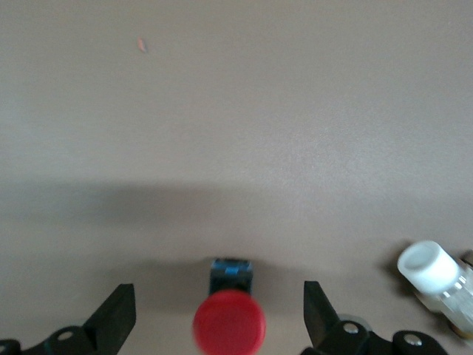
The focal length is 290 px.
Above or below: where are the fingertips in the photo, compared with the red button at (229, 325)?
Above.
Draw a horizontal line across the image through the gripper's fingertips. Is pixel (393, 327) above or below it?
Below.
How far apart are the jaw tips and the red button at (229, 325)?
Approximately 2.0cm.
